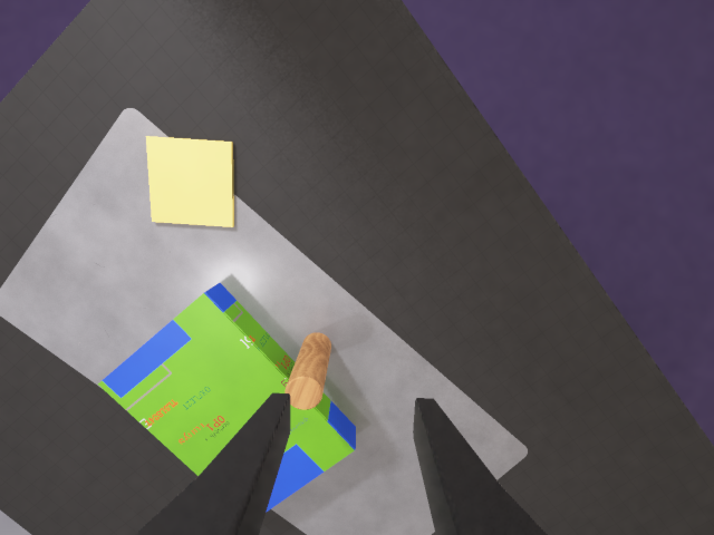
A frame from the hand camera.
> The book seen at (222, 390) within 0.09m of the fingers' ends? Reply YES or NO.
NO
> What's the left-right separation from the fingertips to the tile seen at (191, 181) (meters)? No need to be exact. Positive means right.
-0.14
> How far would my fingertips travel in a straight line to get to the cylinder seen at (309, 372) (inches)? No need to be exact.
6
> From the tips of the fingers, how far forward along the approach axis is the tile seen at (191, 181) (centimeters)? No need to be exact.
19
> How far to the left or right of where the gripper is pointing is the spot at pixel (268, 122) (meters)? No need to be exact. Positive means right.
-0.07
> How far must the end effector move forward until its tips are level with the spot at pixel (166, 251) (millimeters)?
197
